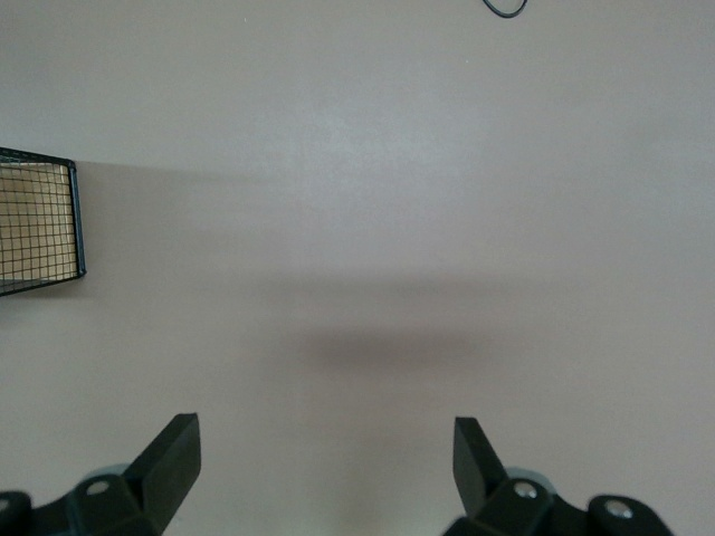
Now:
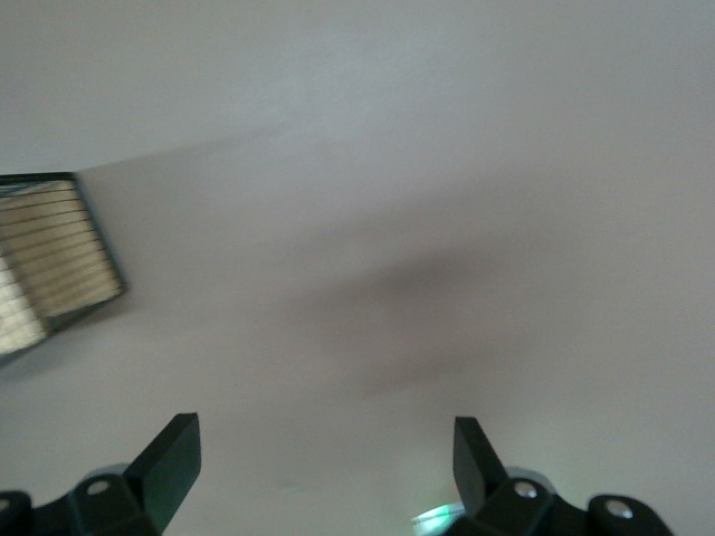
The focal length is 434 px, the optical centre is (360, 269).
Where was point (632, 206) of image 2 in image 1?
[553, 340]
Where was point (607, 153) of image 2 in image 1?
[540, 288]
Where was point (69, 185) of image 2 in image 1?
[65, 171]
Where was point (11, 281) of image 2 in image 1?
out of view
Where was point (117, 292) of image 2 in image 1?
[72, 275]
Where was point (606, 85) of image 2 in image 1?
[552, 230]
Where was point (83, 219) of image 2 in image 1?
[66, 203]
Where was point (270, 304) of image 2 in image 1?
[208, 330]
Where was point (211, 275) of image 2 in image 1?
[163, 287]
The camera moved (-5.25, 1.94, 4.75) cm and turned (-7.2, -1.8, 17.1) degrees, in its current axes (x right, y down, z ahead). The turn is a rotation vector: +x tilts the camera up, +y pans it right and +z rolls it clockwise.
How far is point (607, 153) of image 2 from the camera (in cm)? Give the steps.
In image 1: (540, 288)
Lens distortion: small
Corrected for the turn = (540, 288) rotated by (7.2, 1.8, -17.1) degrees = (547, 177)
Parallax in x = 547 - 607 = -60 px
Pixels from centre = 547 - 360 = 187 px
Depth = (focal length * move right - pixels from centre * move ahead) / parallax = (434 * (-5.25) - 187 * 4.75) / (-60) = (-2278.5 - 888.25) / (-60) = -3166.75 / (-60) = 52.8 cm
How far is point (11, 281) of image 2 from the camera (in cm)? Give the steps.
In image 1: out of view, so can't triangulate
Depth by eye ~ 43.2 cm
